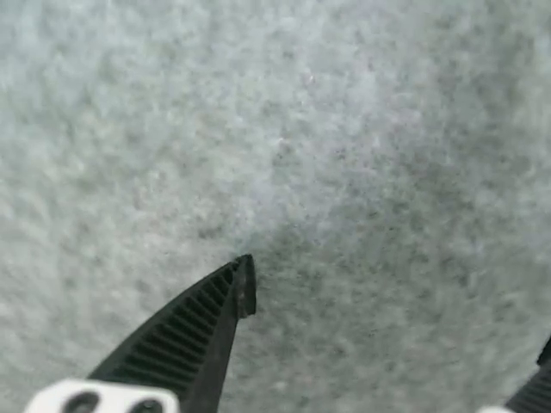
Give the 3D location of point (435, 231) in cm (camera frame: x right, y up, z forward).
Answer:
(5.2, -0.9, 12.5)

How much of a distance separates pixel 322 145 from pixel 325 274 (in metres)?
0.04

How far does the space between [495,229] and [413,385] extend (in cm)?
5.9

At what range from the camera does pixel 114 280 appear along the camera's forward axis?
12.2cm

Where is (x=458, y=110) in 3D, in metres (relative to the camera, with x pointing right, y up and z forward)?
(0.056, 0.028, 0.119)

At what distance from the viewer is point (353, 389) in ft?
0.43

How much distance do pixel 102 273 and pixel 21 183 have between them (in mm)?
36

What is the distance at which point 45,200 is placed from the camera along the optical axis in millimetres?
119

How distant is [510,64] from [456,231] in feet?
0.17

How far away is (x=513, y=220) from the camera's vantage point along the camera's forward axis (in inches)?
4.98

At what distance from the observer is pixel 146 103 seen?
0.11 m

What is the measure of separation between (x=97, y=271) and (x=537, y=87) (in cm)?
14.6

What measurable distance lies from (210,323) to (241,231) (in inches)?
1.19

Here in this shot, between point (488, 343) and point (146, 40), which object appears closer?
point (146, 40)

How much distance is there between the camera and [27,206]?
11.8 centimetres

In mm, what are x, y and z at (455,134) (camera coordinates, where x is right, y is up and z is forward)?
(56, 21, 120)

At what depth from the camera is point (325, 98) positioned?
4.51 inches

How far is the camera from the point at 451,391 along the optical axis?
13.4 centimetres

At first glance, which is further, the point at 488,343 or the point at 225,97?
the point at 488,343

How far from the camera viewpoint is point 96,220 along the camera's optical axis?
0.12m
